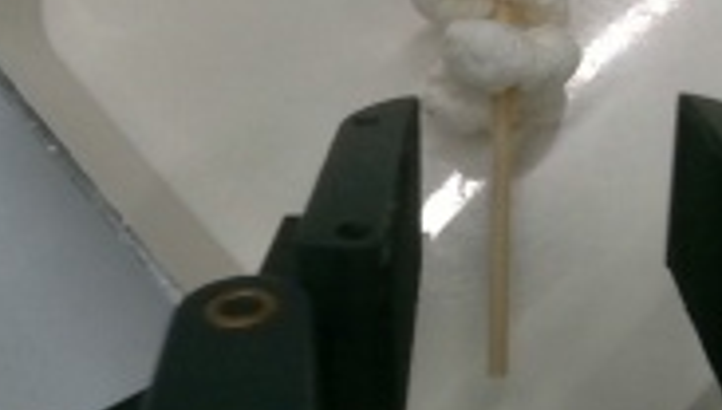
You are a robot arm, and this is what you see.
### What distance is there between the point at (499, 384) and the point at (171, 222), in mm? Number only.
55

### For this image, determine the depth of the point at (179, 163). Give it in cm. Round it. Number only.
14

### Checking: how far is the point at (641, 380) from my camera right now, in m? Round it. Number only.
0.13

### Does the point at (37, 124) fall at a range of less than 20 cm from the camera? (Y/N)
Y

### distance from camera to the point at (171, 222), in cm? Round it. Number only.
13

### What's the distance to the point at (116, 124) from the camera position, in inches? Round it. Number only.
6

